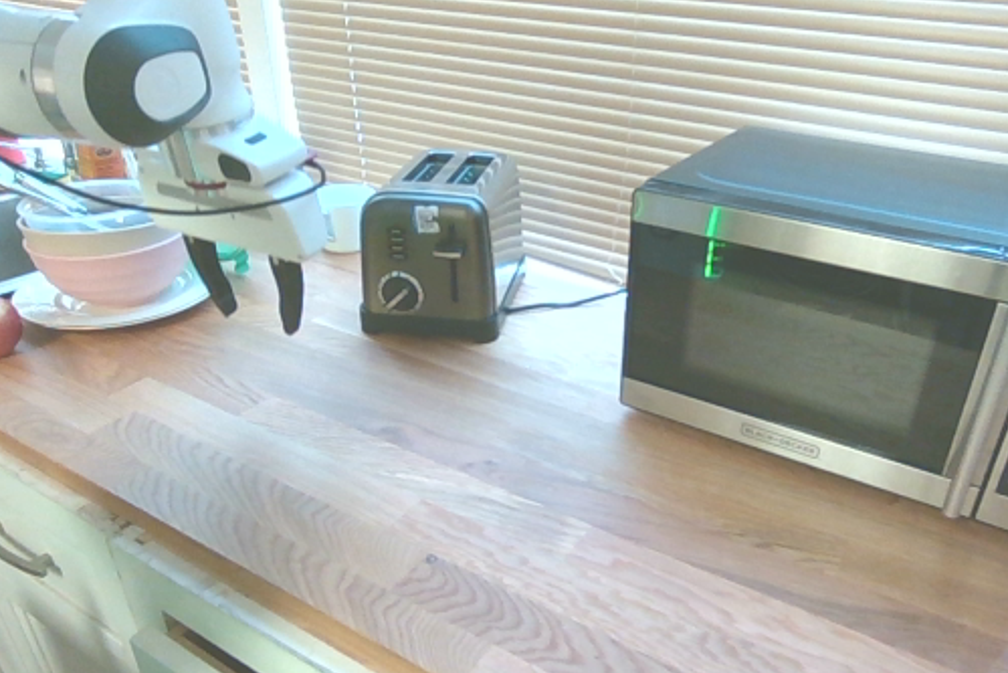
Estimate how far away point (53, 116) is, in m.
0.59
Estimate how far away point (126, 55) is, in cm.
56.7
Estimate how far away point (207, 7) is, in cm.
63.9
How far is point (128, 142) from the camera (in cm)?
60.0
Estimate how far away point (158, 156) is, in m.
0.75
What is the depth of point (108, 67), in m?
0.56
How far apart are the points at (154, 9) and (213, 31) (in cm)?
5.4
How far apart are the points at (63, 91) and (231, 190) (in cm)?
17.3
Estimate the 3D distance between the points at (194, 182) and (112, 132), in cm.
13.6
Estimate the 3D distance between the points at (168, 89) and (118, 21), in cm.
5.4
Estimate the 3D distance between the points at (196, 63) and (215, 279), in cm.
26.4
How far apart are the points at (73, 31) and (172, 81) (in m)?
0.07
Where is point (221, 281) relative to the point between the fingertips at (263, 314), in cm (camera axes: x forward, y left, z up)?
-1.0, 4.0, 3.3
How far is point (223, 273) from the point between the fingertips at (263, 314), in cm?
5.7
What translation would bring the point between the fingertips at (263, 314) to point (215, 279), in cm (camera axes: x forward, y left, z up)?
-1.4, 4.5, 3.5
